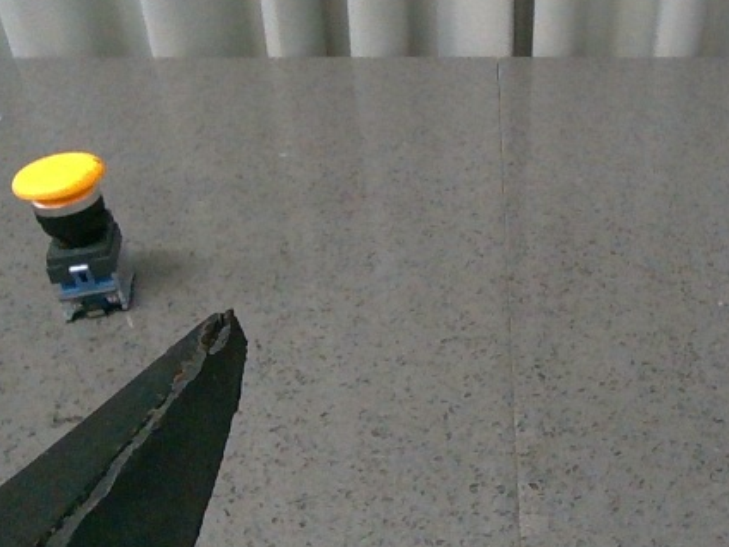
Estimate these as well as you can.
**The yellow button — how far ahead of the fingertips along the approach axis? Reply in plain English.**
Along the tool axis, the yellow button sits beyond the tool tip by 19.2 centimeters.

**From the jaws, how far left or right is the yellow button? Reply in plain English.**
The left/right displacement of the yellow button relative to the tool tip is 18.6 centimeters left.

